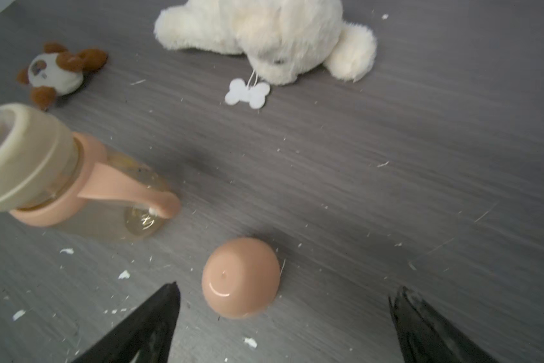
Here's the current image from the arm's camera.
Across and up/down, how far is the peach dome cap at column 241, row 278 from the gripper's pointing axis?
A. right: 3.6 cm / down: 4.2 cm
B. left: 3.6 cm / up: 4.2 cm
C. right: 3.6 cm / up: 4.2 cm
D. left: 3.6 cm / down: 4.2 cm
D
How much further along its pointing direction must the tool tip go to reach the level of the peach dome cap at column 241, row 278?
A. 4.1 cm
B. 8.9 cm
A
